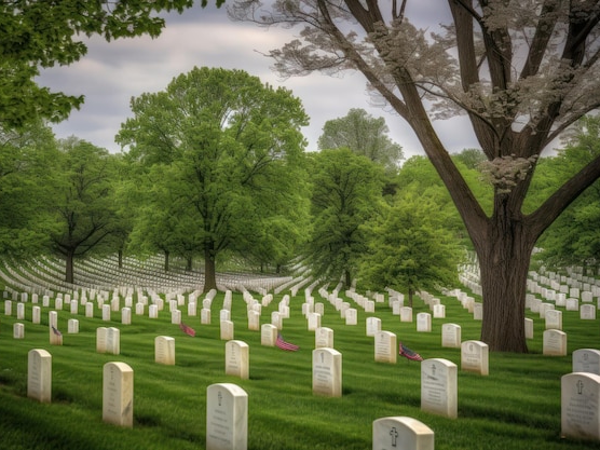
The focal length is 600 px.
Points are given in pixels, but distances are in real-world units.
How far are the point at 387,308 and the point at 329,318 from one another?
5.87 m

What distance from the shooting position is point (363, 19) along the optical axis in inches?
544

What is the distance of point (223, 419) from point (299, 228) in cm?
2936

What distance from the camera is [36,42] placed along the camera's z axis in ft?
30.5

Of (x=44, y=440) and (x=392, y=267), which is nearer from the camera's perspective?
(x=44, y=440)

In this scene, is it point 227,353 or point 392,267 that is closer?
point 227,353

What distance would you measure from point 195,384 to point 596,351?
6546 mm

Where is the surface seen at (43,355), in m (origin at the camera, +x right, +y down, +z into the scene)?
(-3.64, 1.86, 8.41)

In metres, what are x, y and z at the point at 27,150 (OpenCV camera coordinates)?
(-15.51, -4.24, 33.63)

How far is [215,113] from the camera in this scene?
3615 centimetres

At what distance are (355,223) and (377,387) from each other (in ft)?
102

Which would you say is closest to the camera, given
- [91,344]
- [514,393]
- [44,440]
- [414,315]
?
[44,440]

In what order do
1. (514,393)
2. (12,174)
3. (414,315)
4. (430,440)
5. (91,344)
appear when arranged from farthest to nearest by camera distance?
(12,174) > (414,315) > (91,344) > (514,393) > (430,440)

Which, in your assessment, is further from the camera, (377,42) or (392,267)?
(392,267)

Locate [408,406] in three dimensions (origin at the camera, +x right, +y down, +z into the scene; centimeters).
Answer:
(157, 262, 866)

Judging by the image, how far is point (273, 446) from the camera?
21.6 ft

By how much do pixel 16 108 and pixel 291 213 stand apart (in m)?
25.9

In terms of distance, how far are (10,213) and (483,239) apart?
28248mm

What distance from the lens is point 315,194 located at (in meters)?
43.0

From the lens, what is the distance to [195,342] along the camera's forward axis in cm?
1601

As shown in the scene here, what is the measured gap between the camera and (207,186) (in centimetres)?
3399

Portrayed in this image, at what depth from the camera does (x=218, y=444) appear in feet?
20.8

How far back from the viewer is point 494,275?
14.1m
